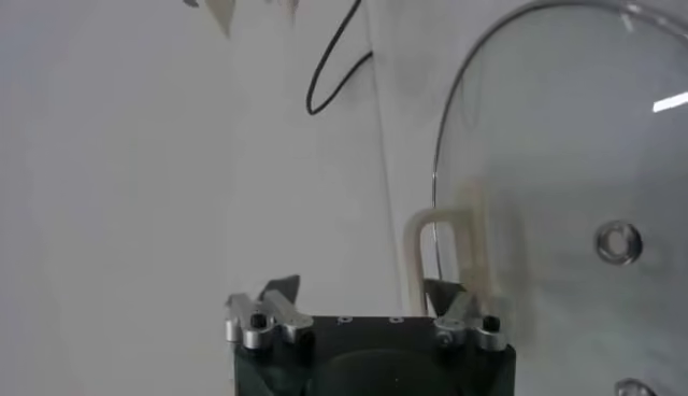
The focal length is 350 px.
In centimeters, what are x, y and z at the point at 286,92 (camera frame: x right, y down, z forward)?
(-9.9, -17.8, 58.6)

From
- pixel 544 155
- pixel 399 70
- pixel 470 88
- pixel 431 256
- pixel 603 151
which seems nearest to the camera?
pixel 603 151

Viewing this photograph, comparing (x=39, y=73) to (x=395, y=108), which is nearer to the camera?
(x=395, y=108)

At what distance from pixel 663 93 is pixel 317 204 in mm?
497

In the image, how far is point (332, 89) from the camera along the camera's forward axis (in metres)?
0.594

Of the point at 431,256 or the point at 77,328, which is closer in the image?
the point at 431,256

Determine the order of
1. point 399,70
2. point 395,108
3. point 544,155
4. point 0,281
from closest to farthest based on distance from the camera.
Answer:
point 544,155 < point 399,70 < point 395,108 < point 0,281

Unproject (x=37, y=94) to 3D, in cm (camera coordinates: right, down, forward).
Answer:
(-48.2, -16.4, 54.6)

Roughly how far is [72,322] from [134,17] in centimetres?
48.4

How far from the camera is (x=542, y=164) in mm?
177

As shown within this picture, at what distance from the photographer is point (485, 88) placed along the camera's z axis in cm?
22.5

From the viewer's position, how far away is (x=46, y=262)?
53.9 centimetres

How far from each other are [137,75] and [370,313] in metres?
0.534

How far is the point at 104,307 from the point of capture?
54.4 cm

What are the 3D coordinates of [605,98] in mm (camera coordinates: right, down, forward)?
(100, -39, 135)

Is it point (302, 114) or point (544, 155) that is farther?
point (302, 114)

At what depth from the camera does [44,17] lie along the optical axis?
0.547 meters

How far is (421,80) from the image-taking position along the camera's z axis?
360 millimetres

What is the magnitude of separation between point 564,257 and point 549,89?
0.080m

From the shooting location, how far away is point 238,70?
0.574m

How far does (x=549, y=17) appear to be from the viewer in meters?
0.159

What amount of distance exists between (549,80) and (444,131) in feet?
0.454

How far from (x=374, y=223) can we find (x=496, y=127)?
387 millimetres
